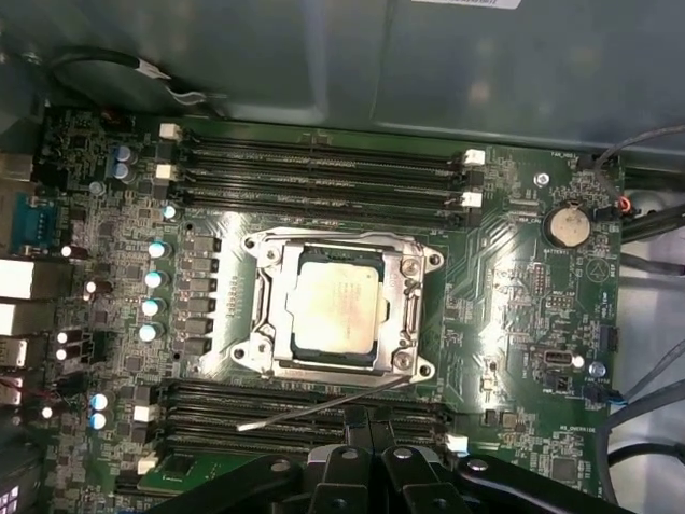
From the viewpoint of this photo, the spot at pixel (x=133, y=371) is 21.4 cm away.
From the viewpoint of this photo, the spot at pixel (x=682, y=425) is 22.7 cm away.
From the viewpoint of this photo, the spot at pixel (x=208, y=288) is 21.2 cm away.
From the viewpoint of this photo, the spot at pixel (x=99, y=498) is 21.1 cm away.
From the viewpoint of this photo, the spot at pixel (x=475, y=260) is 21.8 cm away.
